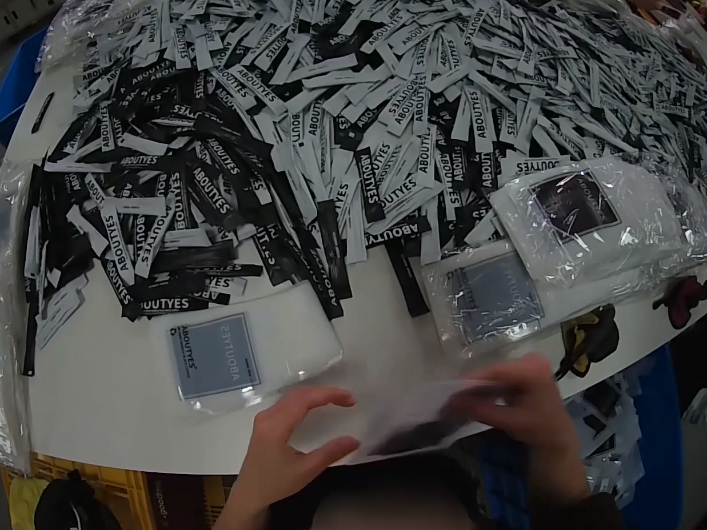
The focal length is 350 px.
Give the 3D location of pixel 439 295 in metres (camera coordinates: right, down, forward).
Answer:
(0.100, 0.036, 0.400)

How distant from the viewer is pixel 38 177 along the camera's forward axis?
395 millimetres

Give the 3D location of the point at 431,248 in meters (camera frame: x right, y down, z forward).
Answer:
(0.094, -0.019, 0.418)

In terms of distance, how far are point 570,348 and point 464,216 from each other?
0.238 m

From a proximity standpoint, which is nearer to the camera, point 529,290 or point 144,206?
point 529,290

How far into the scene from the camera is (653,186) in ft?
1.113

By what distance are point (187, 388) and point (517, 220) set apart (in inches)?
17.02

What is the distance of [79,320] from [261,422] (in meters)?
0.324

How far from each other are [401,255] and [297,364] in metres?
0.185

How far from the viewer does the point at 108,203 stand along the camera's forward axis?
1.337 ft

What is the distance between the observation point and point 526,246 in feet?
1.159

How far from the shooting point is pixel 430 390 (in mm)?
391

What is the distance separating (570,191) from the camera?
0.352 metres

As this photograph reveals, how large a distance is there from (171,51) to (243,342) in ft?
1.536

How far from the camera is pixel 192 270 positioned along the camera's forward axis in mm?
399

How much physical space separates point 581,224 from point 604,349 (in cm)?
21.1

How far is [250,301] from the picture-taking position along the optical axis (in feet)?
1.320

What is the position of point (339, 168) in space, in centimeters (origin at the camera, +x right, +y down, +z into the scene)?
(-1.9, -13.0, 46.0)

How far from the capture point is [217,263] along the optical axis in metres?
0.407
